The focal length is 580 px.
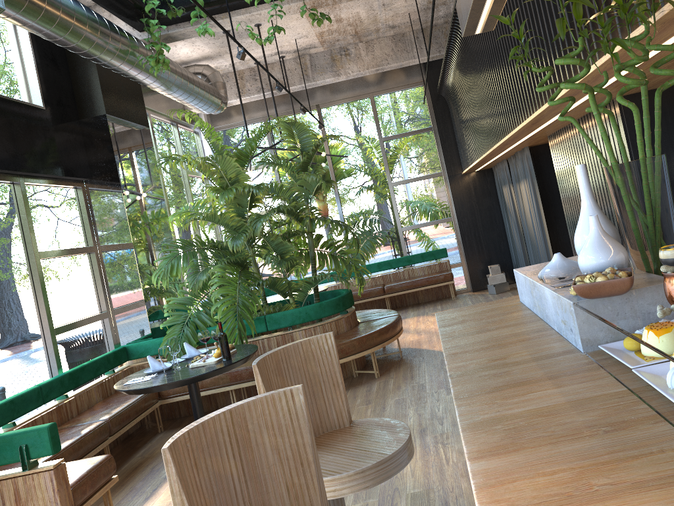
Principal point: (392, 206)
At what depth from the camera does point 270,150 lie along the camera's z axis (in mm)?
10376

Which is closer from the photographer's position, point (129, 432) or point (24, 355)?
point (24, 355)

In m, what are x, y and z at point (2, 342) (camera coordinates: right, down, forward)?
(-3.10, 1.08, 4.64)

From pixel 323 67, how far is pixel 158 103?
8.56 ft

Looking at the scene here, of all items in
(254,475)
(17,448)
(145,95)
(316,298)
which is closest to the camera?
(254,475)

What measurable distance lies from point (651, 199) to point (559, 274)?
0.38m

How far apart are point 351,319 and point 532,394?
505 centimetres

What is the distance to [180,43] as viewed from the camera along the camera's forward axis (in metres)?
7.88

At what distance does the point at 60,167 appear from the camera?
5.70m

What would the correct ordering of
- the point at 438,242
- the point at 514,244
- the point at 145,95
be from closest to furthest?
the point at 145,95 → the point at 514,244 → the point at 438,242

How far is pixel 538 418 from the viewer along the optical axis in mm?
1302

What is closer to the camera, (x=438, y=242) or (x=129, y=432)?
(x=129, y=432)

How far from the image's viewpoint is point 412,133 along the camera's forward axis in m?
10.3

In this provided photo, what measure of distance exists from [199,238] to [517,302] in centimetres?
488

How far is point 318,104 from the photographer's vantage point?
10.3 m

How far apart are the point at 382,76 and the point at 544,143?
4.24 metres

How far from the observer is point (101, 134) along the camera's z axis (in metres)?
6.21

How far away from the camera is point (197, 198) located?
956cm

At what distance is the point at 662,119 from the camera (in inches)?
155

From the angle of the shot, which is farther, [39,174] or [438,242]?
[438,242]

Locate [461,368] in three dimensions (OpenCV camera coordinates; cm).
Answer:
(22, 50, 182)

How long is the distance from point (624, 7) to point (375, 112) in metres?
8.70

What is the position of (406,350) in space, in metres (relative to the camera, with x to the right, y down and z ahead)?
(0.16, 1.69, 6.82)
